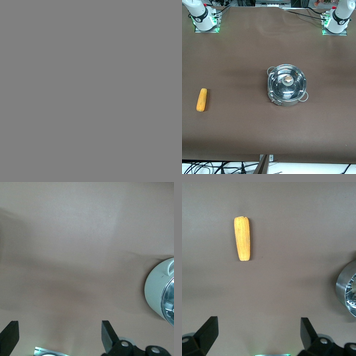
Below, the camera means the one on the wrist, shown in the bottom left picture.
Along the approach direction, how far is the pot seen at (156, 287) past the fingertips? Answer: Around 31.9 cm forward.
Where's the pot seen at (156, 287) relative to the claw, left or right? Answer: From what I can see, right.
